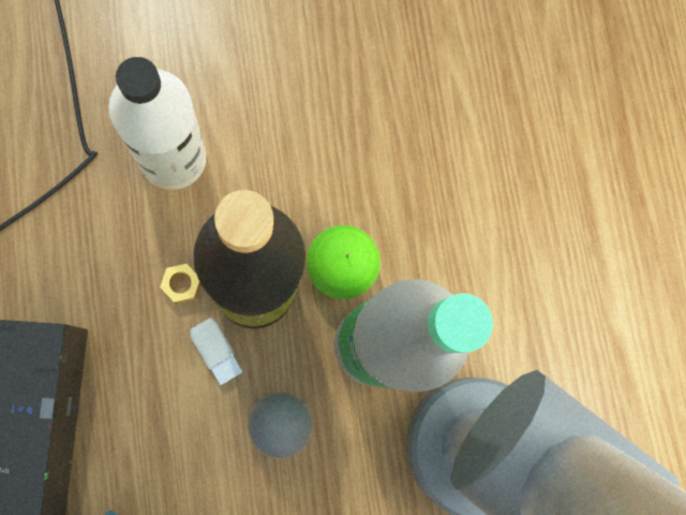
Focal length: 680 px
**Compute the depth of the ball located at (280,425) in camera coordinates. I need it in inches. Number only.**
22.4

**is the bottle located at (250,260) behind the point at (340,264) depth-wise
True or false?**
False.

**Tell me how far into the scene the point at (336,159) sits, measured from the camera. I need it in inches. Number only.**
26.5

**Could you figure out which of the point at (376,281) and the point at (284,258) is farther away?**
point at (376,281)

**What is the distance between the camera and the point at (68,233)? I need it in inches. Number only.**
24.9

